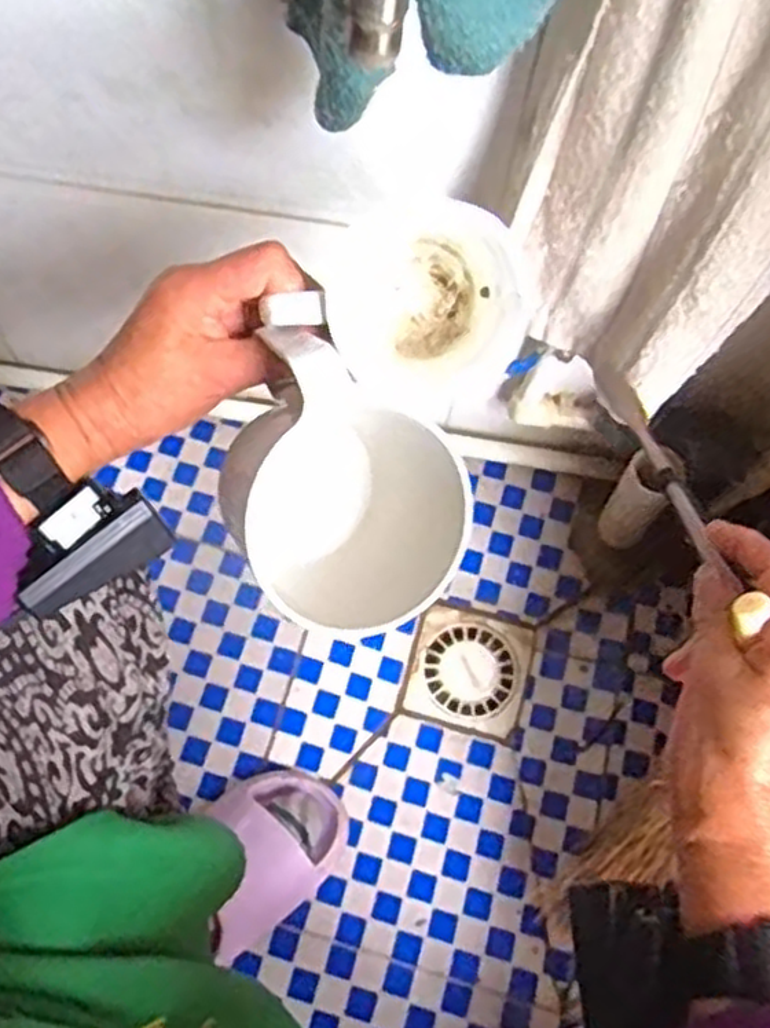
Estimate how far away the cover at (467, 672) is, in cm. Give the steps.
Edge pixels: (410, 659), (525, 689)
Real span: about 11.6 cm
Span in the image = sqrt((525 - 410)^2 + (689 - 659)^2) = 119 px
Focal length: about 900 px
Distance = focal length * real span / span in the image = 900 * 11.6 / 119 = 87.7 cm
